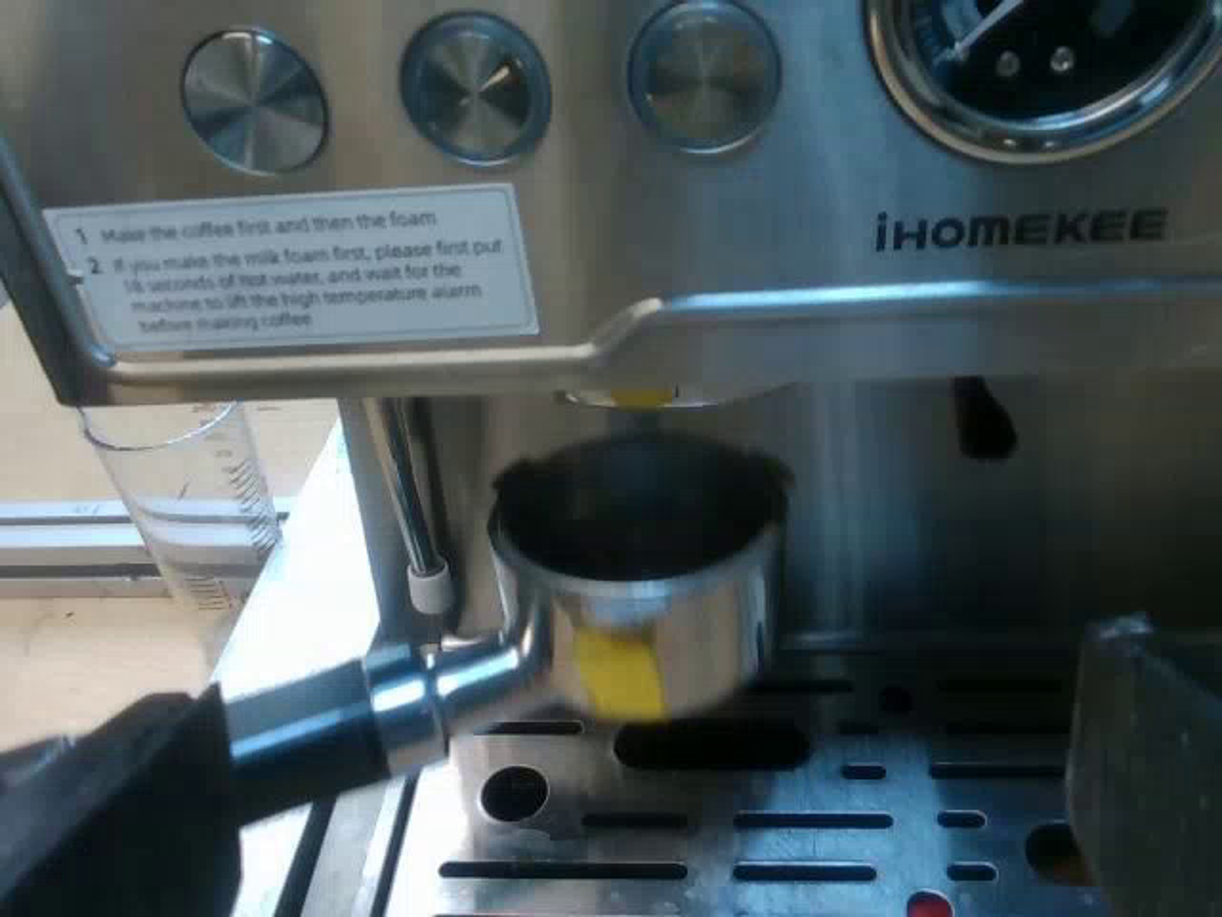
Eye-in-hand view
Which of the two, the instruction label or the dark handle, is further from the camera?
a. the dark handle
b. the instruction label
a.
Measure the instruction label for me, longest side.
a. 7.0 centimeters
b. 11.3 centimeters
a.
Depth of the steam wand from the viewer?
a. 34.2 centimeters
b. 23.5 centimeters
c. 16.1 centimeters
d. 49.7 centimeters
a.
